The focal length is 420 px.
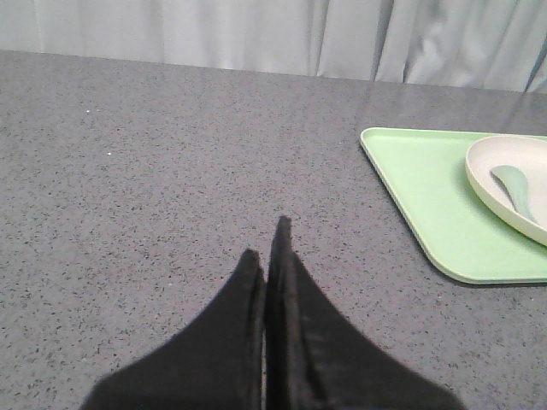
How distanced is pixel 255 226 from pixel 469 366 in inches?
8.10

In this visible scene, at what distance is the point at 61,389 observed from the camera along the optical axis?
256 millimetres

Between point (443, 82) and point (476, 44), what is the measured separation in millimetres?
81

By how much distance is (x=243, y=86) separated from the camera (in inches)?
26.10

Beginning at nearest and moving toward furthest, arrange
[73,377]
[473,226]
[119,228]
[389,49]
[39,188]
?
1. [73,377]
2. [119,228]
3. [39,188]
4. [473,226]
5. [389,49]

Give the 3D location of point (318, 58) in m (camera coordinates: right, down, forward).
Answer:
(0.077, -0.221, 0.729)

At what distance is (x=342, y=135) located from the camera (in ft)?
1.881

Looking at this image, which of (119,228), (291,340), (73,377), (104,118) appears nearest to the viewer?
(291,340)

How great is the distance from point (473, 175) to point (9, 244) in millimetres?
453

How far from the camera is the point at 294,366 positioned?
0.072m

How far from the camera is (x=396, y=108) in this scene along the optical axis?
676 millimetres

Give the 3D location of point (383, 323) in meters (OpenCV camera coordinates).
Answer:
(0.084, 0.106, 0.326)

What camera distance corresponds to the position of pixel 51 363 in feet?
0.881

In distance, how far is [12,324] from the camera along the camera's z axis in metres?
0.286

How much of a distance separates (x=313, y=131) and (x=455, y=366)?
34.3 cm

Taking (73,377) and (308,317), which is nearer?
(308,317)

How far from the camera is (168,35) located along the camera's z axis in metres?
0.676

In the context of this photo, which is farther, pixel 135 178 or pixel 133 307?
pixel 135 178

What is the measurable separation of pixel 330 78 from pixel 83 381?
0.618 m

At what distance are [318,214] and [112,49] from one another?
0.463 metres

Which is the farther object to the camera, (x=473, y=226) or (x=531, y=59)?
(x=531, y=59)

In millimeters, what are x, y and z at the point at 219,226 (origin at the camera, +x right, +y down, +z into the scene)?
(-51, 38, 391)

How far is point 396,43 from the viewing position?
0.732m
